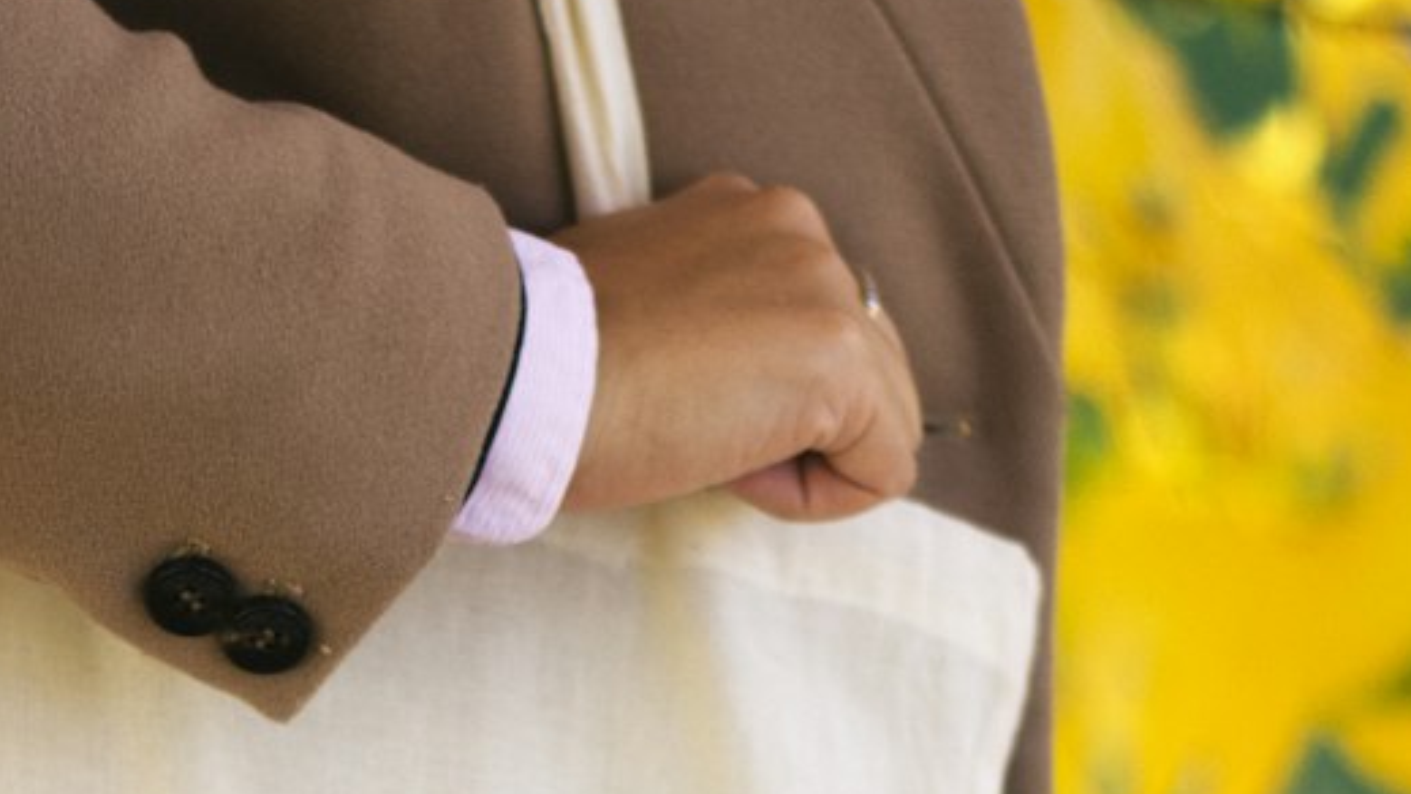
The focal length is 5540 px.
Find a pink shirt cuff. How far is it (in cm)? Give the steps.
Position in the image: (539, 401)
Edges: (507, 545), (572, 251)
Size in the image = sqrt((572 - 507)^2 + (545 - 251)^2) = 301 px
True size: about 7.0 cm
Distance = focal length * true size / size in the image = 5540 * 7.0 / 301 = 128.8 cm
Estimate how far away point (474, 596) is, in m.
1.330
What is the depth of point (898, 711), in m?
1.381
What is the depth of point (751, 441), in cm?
131.1
